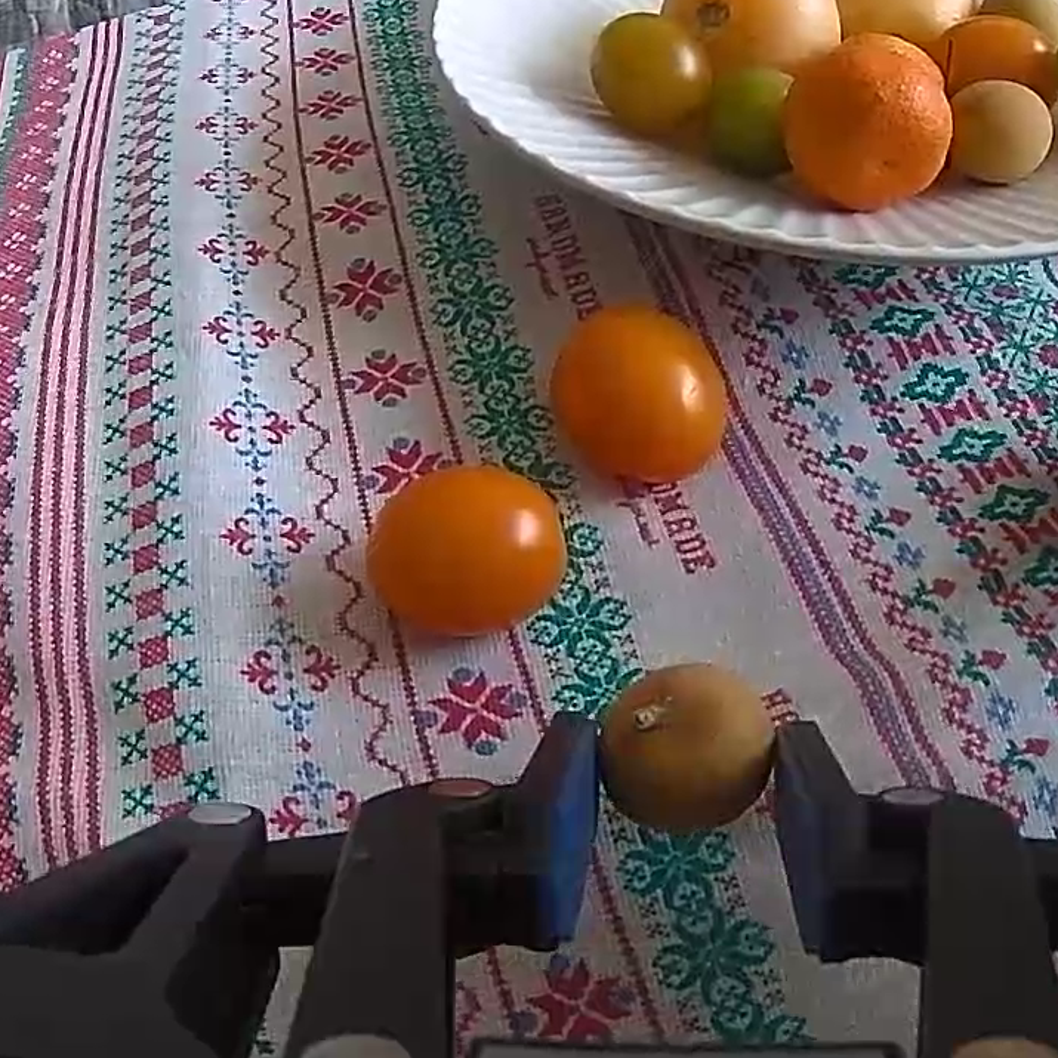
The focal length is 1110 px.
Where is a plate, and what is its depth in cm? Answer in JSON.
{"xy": [523, 15], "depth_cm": 28.3}
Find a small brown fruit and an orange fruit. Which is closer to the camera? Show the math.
Small brown fruit: at (687, 736), depth: about 14.4 cm
Orange fruit: at (867, 122), depth: about 22.5 cm
Compare the depths: 14.4 < 22.5
Answer: small brown fruit
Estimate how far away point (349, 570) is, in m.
0.206
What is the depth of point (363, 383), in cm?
23.8
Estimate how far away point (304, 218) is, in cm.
26.6
